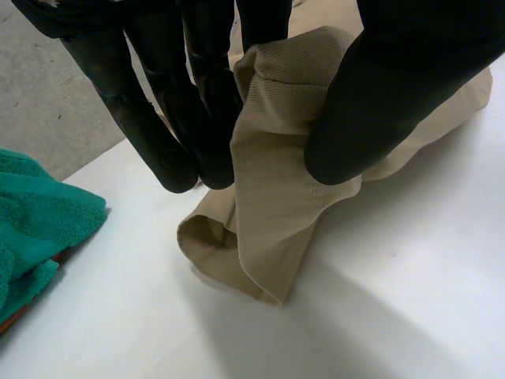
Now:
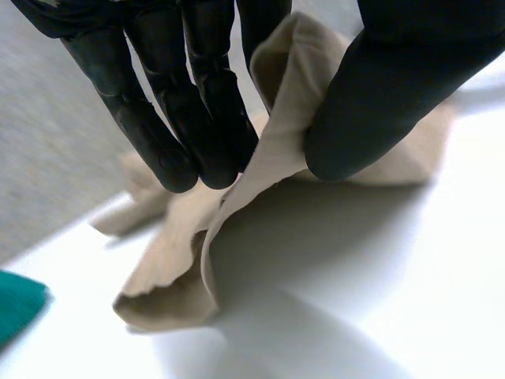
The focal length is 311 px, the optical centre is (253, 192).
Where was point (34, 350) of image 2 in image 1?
[105, 251]
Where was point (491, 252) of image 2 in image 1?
out of view
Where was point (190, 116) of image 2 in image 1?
moved
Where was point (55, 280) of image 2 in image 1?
[109, 196]
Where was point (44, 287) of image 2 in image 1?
[104, 200]
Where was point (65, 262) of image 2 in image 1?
[115, 180]
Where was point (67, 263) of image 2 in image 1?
[116, 181]
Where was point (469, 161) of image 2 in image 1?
out of view
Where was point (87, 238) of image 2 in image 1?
[131, 158]
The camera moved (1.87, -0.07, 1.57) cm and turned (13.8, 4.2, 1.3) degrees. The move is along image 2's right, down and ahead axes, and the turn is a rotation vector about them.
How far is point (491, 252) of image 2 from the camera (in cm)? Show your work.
Same point in image 1: out of view, so can't triangulate
Depth by eye ~ 17.2 cm
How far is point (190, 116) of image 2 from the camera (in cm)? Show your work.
Same point in image 1: it moved, so can't triangulate
Depth by eye ~ 12.5 cm
